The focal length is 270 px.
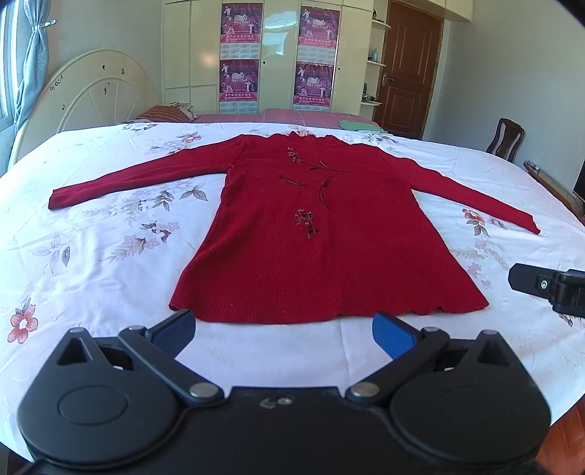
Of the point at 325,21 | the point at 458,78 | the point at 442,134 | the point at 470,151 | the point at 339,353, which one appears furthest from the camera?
the point at 442,134

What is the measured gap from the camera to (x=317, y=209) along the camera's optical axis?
0.394 meters

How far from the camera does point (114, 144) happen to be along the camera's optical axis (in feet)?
1.915

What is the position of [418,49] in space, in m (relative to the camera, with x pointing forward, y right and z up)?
(2.415, 1.673, 2.508)

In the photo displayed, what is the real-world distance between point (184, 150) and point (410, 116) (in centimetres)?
348.8

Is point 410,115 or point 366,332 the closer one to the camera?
point 366,332

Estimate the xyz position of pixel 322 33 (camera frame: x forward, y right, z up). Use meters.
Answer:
(2.008, 0.359, 2.084)

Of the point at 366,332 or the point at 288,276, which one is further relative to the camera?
the point at 288,276

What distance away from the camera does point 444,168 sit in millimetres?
625

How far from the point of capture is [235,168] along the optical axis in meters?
0.465

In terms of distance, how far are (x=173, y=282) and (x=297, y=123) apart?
1.707 m

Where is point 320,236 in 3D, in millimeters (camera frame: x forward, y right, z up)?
(348, 45, 16)

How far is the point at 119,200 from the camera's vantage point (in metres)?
0.383

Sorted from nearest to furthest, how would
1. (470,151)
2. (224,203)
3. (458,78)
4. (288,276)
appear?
(288,276) → (224,203) → (470,151) → (458,78)

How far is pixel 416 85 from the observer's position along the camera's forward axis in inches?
108.25

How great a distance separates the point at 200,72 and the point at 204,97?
0.268 metres

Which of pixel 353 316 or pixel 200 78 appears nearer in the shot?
pixel 353 316

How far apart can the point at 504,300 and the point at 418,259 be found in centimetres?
14.4

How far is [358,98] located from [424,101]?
1.219 m

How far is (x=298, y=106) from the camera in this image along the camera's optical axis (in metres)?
2.502

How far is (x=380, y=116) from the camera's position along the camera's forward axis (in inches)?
118.73

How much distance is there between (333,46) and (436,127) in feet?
6.003

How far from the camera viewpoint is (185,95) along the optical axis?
228.6 centimetres
